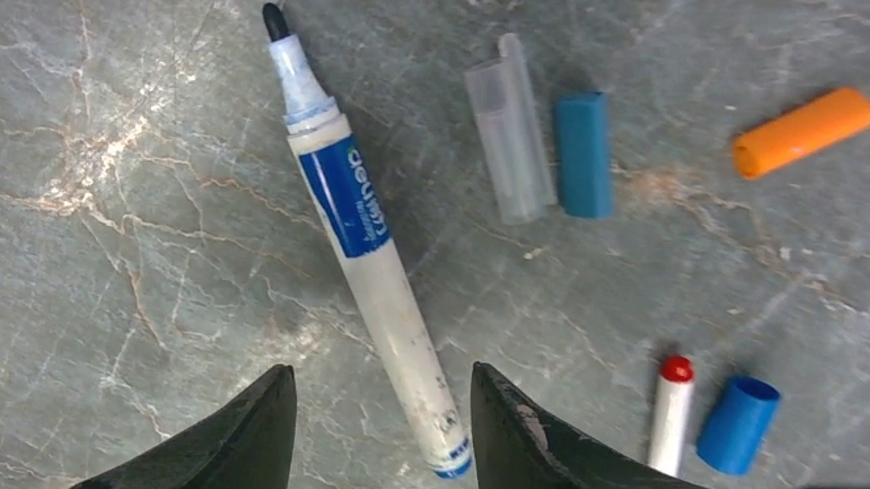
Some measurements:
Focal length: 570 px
Input: I need to center on the orange cap at x=827, y=121. Shift left or right?
Output: Right
Input: to reach the blue cap at x=737, y=423 do the jaws go right?
Output: Yes
Input: Tell the distance of the fingers tips to the red cap at x=676, y=371.
Output: ~9.6 centimetres
Input: How far is the blue cap at x=737, y=423 beyond where the jaws currently end, along the gripper axis?
Output: ~0.6 centimetres
Input: How far in the gripper's pointing direction does the orange cap at x=827, y=121 lie beyond the fingertips?
Output: ~4.7 centimetres
